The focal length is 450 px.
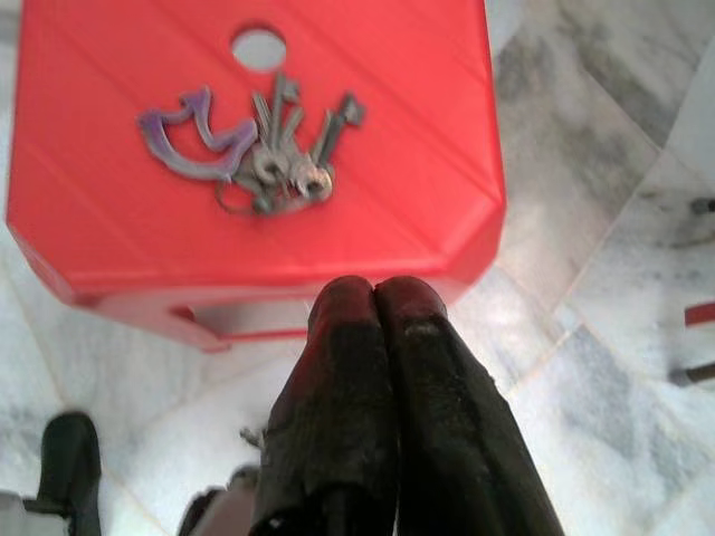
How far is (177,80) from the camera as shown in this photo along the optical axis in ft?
0.78

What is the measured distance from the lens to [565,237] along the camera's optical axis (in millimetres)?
690

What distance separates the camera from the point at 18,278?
0.64 m

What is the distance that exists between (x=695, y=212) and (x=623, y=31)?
326mm

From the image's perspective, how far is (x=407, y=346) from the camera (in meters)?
0.07

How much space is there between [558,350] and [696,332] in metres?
0.22

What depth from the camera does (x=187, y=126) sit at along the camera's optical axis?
23.5 centimetres

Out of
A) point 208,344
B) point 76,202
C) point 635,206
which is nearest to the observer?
point 76,202

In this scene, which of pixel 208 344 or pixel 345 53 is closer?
pixel 345 53

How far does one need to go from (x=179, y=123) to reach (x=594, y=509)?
0.71 m

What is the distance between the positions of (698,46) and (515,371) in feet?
2.09

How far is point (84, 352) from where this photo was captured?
62.6 cm

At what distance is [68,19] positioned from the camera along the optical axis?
0.805 feet

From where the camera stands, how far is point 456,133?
0.24 metres

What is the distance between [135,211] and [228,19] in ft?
0.38

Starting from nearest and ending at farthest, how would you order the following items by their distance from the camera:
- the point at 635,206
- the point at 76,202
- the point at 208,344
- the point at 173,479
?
the point at 76,202, the point at 208,344, the point at 173,479, the point at 635,206

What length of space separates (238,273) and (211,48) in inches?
4.91

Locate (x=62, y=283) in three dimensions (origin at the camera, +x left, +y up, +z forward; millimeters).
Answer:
(149, -10, 227)

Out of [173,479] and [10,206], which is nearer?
[10,206]

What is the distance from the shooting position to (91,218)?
227 millimetres

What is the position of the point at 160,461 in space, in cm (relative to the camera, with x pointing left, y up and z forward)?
(26.6, -27.0, 60.9)

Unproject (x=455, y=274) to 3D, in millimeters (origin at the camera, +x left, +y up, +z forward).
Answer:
(-50, -6, 229)
